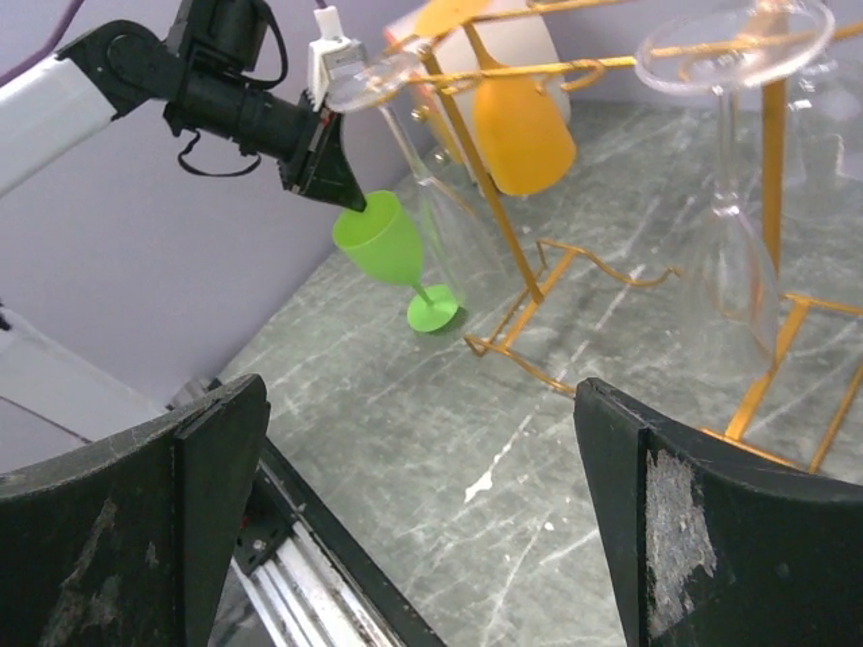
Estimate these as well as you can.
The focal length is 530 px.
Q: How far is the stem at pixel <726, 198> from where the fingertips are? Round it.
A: The fingertips are 20 cm from the stem at pixel <726, 198>.
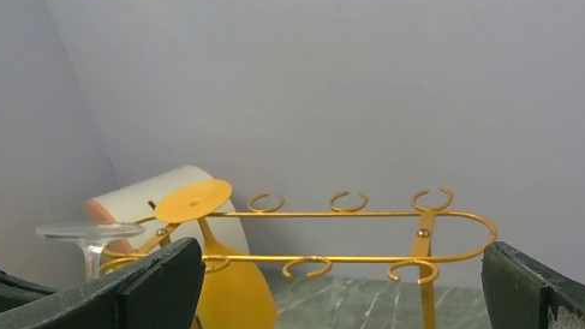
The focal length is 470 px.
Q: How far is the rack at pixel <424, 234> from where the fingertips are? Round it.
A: The fingertips are 22 cm from the rack at pixel <424, 234>.
